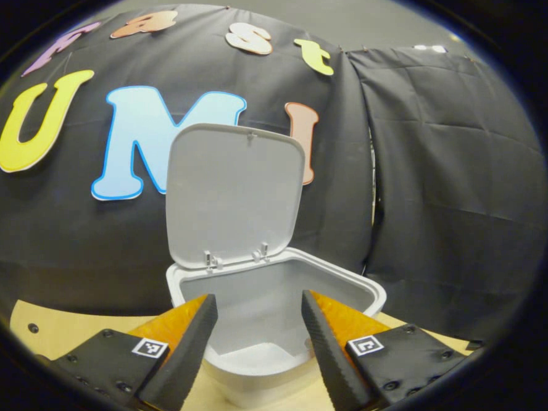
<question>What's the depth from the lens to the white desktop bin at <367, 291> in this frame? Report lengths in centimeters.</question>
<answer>Looks like 19.9 centimeters.</answer>
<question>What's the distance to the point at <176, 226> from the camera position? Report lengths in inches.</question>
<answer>Close to 8.3 inches.</answer>
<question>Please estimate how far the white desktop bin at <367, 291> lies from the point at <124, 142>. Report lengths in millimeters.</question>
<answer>Best guess: 545 millimeters.</answer>
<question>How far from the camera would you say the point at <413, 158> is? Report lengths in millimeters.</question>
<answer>I'd say 666 millimeters.</answer>
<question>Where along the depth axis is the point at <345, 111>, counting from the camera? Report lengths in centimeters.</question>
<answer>I'd say 75.6 centimeters.</answer>
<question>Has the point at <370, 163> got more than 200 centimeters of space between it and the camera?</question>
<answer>no</answer>
